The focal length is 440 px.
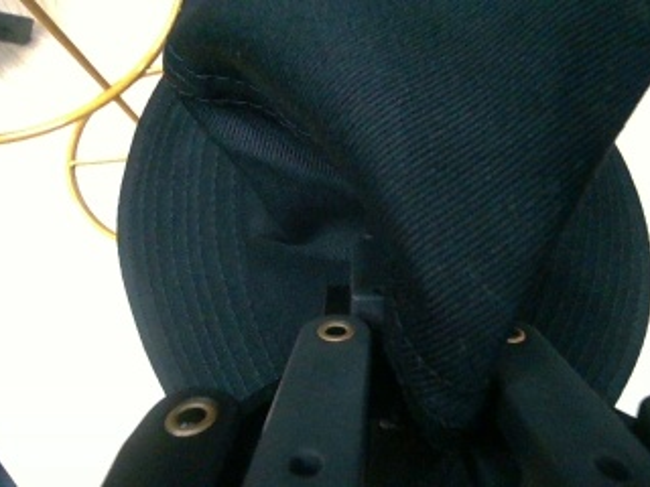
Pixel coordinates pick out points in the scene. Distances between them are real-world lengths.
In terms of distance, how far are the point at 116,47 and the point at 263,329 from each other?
367 millimetres

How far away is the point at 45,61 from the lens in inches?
15.51

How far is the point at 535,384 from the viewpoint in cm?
6.3

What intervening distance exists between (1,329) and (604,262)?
396mm

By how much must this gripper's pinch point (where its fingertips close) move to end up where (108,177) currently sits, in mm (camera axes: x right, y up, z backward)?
(-190, 60, -256)

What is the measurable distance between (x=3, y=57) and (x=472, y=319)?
47.7 cm

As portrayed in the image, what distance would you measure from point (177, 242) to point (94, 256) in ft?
0.800

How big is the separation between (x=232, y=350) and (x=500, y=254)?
92mm

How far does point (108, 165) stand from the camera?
37.0 centimetres

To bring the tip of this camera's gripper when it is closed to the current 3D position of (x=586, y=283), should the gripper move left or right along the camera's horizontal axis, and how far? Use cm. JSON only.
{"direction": "right", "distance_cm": 7.4}

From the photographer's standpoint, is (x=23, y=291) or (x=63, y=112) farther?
(x=63, y=112)

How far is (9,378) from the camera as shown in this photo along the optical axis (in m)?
0.335

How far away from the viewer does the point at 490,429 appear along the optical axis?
69 mm

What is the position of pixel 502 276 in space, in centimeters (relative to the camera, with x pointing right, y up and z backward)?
(2.6, -0.5, -6.3)

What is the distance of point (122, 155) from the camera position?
37.1 cm

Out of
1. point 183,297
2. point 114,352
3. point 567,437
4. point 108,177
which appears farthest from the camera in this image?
point 108,177

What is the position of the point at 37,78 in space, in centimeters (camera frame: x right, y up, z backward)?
(-24.5, 14.2, -39.0)

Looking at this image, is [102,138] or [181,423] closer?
[181,423]

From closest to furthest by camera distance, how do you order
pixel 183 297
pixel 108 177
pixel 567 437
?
pixel 567 437, pixel 183 297, pixel 108 177

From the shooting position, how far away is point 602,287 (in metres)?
0.147

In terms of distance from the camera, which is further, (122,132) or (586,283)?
(122,132)

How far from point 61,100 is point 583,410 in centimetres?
44.1

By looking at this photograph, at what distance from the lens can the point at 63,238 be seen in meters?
0.357

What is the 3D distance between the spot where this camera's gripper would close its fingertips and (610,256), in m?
0.098

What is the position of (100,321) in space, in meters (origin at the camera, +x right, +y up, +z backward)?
(-0.169, -0.059, -0.342)

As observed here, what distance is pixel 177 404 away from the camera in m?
0.062

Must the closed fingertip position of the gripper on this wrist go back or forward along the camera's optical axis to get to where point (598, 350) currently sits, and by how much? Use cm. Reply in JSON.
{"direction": "forward", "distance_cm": 2.4}
